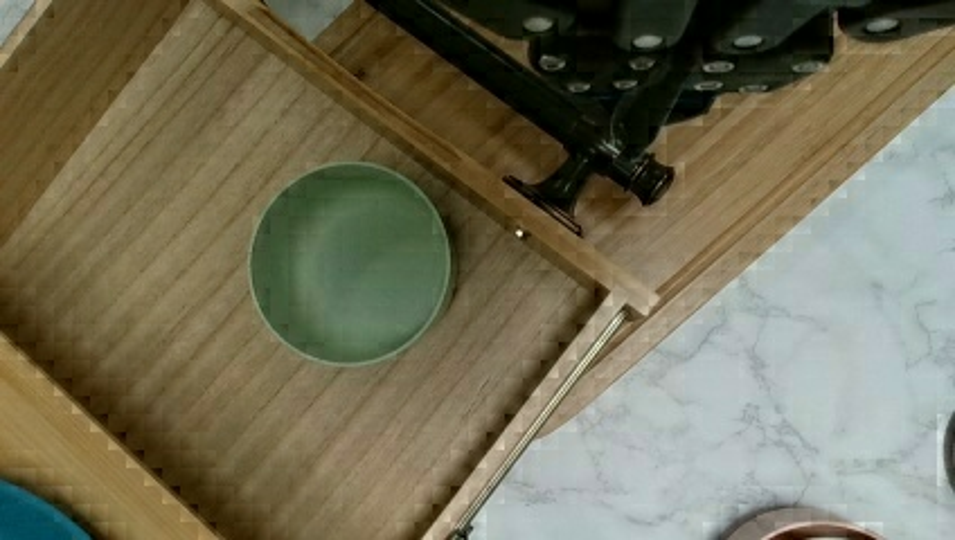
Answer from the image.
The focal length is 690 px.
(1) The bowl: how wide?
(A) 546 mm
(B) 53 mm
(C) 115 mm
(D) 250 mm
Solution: (C)
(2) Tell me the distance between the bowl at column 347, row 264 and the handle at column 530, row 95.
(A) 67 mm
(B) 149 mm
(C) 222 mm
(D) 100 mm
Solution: (B)
